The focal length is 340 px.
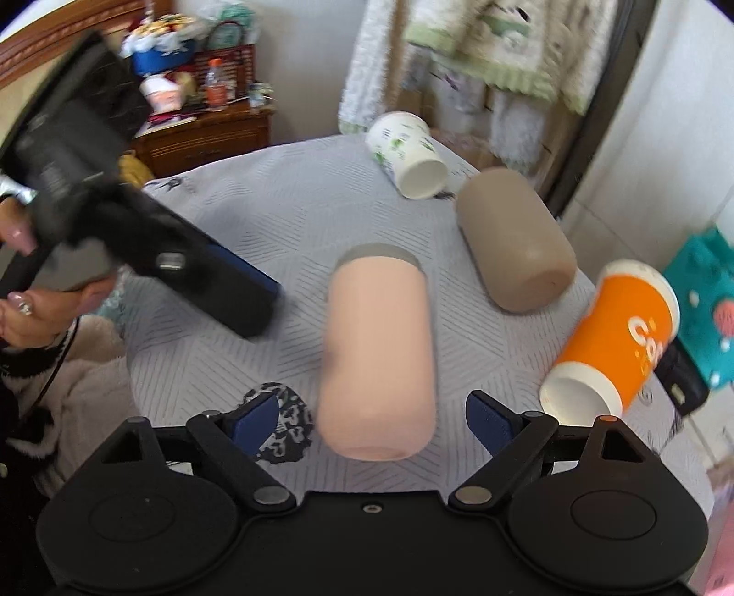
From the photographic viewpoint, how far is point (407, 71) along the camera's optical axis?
75.8cm

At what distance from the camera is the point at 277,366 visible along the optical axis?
207 mm

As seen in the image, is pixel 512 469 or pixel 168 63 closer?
pixel 512 469

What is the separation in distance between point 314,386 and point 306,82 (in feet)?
4.60

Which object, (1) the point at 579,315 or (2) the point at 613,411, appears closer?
(2) the point at 613,411

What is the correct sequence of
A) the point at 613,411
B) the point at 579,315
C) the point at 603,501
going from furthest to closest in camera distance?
the point at 579,315, the point at 613,411, the point at 603,501

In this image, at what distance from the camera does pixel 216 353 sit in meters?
0.20

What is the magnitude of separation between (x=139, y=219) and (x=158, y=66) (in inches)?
43.83

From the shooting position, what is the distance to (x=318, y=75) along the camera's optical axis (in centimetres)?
113.3

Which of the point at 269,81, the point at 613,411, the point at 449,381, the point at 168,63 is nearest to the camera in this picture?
the point at 613,411

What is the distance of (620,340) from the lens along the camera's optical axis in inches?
7.03

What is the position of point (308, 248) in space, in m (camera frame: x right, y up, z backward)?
(-0.049, 0.058, -0.268)

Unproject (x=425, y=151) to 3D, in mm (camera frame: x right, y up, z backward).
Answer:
(52, 158, -290)

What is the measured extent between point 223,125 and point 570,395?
3.476 feet

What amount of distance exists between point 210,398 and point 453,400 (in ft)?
0.50

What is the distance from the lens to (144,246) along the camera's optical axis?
8.2cm

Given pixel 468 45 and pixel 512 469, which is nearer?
pixel 512 469

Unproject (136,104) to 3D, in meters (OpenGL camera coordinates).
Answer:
(-0.115, 0.107, -0.113)

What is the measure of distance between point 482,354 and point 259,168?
0.950 feet

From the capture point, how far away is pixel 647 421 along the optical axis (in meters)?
0.21

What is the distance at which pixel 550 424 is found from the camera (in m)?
0.09

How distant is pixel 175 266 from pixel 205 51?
1203mm

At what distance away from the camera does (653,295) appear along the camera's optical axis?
193mm
